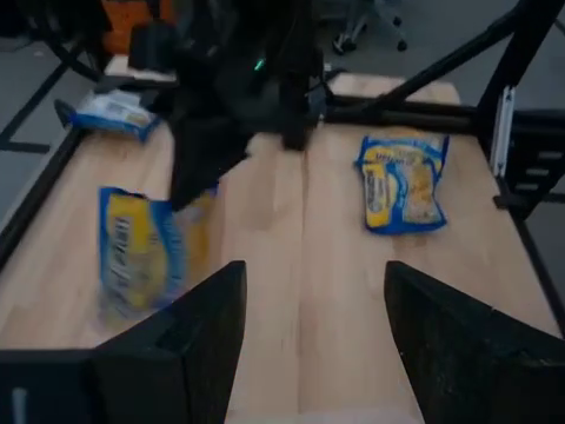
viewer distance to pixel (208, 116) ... 0.307 m.
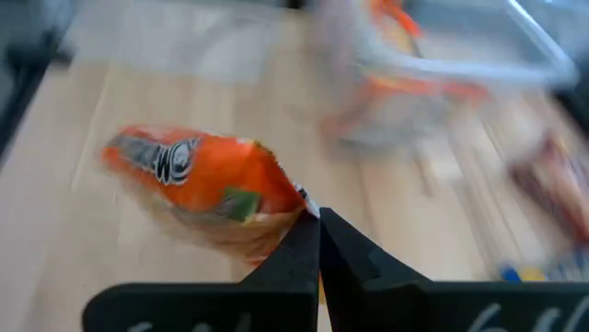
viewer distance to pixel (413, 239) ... 0.294 m.
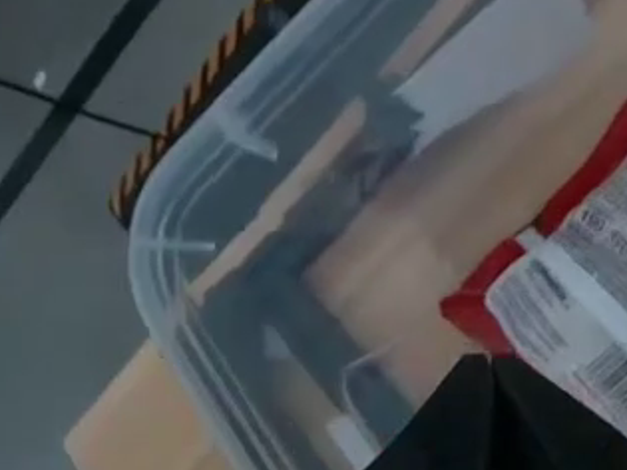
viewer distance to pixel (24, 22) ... 1.681 m.
